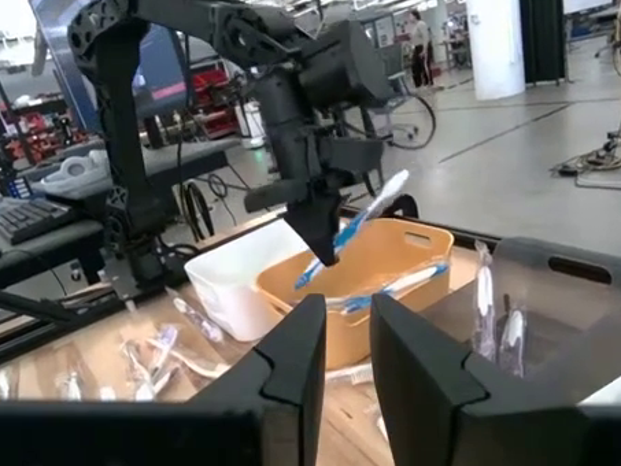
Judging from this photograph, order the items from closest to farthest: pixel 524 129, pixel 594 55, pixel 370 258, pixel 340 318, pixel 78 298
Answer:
pixel 340 318 → pixel 370 258 → pixel 78 298 → pixel 524 129 → pixel 594 55

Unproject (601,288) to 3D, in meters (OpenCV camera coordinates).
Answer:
(0.254, 0.049, 0.388)

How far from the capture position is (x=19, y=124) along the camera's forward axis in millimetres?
3605

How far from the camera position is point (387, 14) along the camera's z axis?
529.0 cm

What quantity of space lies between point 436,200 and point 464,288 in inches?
120.83

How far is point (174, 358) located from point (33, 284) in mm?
645

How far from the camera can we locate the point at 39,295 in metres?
0.974

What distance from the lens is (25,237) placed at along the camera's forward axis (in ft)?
3.341

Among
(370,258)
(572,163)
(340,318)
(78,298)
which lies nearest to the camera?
(340,318)

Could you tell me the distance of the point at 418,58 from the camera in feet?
19.040

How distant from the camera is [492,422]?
0.167 feet

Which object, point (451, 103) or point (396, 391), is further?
point (451, 103)

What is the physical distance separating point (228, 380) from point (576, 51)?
715.4 cm

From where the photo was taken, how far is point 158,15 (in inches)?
19.44

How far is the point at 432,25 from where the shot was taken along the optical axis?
5.770 meters

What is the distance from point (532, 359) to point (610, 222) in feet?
8.229

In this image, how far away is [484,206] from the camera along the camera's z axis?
3.047m

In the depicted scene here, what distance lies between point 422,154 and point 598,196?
206.8 centimetres

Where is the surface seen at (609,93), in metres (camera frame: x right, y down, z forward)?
(3.295, -1.534, 4.911)

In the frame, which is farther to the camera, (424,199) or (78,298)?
(424,199)

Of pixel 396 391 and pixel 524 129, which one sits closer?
pixel 396 391

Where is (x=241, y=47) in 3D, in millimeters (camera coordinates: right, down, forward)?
(-69, -186, 445)

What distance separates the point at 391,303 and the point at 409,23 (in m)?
6.221
